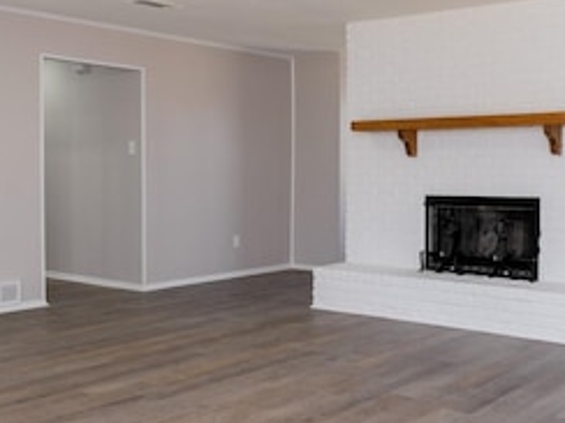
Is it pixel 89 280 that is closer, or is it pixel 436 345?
pixel 436 345

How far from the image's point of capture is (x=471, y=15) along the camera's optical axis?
19.1 feet

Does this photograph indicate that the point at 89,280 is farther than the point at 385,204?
Yes

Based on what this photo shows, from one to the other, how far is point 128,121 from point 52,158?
1397 mm

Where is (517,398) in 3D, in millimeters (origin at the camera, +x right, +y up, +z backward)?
(1227, -972, -3869)

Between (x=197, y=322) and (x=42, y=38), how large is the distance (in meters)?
2.80

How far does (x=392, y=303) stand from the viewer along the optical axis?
234 inches

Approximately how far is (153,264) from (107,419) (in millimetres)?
3969

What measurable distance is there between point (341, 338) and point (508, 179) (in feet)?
5.87

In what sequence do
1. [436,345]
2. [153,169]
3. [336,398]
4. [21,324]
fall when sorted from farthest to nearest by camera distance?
[153,169]
[21,324]
[436,345]
[336,398]

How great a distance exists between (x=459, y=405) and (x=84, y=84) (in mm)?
5657

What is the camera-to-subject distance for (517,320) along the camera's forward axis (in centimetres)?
523

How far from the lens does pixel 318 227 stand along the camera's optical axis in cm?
887

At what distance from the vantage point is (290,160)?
8991 mm

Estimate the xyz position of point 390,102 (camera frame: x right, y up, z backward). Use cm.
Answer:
(93, 93, -640)

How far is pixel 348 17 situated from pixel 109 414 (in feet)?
12.8

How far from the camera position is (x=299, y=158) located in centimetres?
898

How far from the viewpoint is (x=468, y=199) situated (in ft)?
19.3

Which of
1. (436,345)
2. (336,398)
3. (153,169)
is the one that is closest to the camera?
(336,398)

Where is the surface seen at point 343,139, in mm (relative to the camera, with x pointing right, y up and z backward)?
(728, 831, -8684)

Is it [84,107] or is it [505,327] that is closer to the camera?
[505,327]

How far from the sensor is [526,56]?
218 inches

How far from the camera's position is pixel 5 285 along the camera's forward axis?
6577mm
